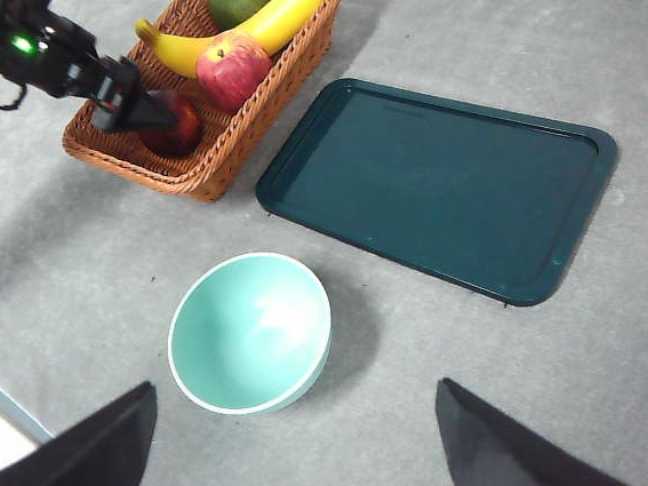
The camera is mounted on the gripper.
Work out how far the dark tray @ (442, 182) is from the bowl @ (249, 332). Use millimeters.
202 millimeters
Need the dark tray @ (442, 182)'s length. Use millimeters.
270 millimeters
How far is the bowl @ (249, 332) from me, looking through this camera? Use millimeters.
417 millimeters
